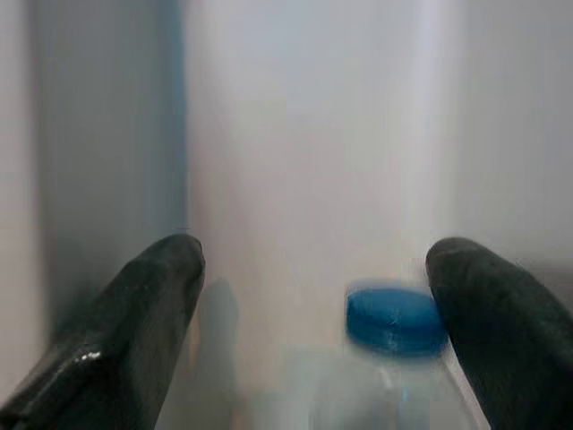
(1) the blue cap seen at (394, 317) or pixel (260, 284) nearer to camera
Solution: That would be the blue cap seen at (394, 317).
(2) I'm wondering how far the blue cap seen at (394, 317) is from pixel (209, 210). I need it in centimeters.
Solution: That's roughly 6.7 cm.
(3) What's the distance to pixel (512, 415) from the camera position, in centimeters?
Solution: The depth is 6.4 cm.
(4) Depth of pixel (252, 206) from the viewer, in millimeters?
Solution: Its depth is about 124 mm.
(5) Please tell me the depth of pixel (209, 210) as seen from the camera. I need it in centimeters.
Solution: About 12.2 cm from the camera.
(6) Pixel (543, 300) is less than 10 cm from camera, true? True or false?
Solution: true
